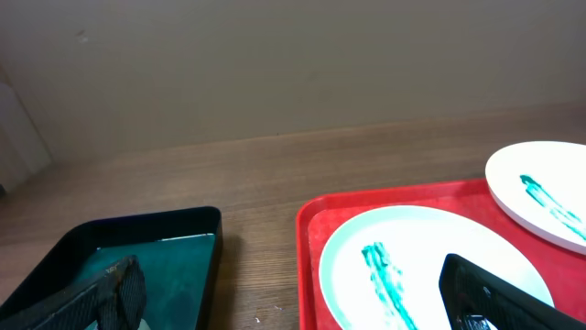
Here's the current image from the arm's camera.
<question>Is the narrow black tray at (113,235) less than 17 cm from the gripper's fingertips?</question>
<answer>No</answer>
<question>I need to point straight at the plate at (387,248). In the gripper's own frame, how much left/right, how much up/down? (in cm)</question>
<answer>The sideways and vertical offset from the gripper's axis to the plate at (387,248) is 10.0 cm to the right and 14.6 cm down.</answer>
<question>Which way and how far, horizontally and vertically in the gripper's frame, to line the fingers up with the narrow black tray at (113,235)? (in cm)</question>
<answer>Move the gripper 21.8 cm to the left and 16.0 cm down.</answer>
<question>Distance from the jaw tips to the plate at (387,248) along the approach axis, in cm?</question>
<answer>It's 17.4 cm.</answer>
